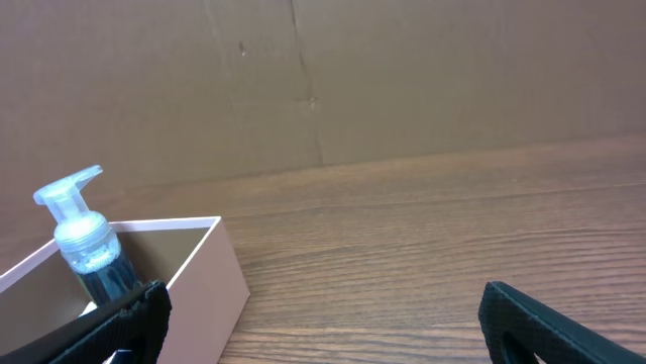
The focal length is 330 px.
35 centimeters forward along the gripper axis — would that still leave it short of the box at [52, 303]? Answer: nope
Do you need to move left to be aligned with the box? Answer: yep
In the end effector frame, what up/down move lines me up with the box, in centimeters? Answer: 18 centimeters down
